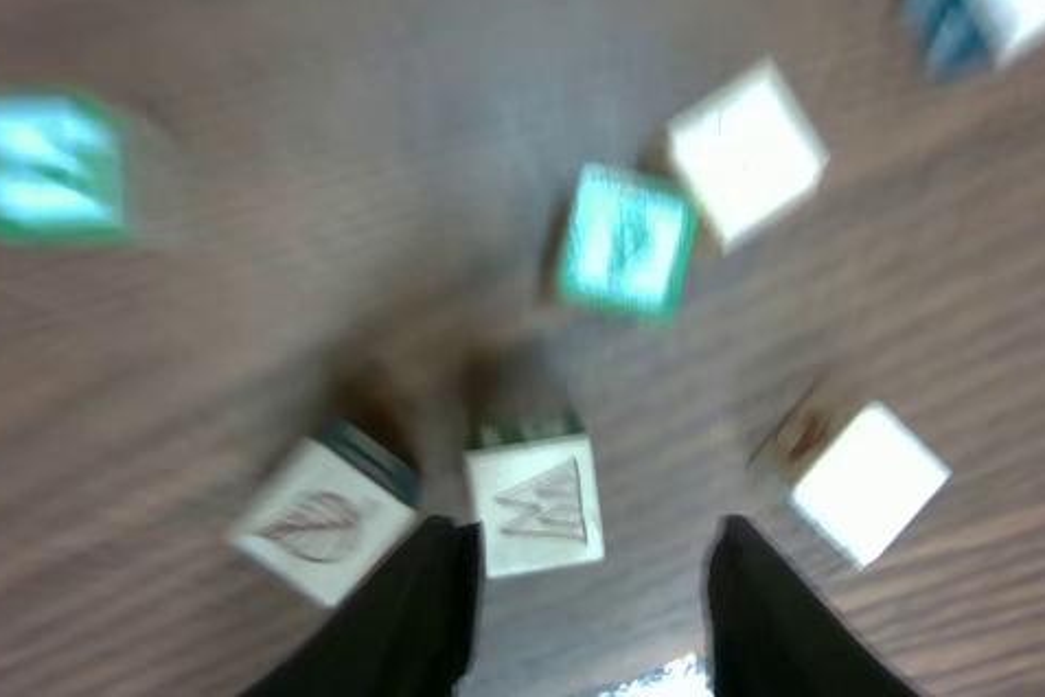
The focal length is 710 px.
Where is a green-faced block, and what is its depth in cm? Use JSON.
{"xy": [627, 244], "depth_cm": 16.9}
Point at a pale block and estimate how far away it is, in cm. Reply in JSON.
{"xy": [745, 150], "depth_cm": 17.1}
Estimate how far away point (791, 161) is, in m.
0.173
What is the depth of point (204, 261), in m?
0.187
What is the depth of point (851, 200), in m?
0.205
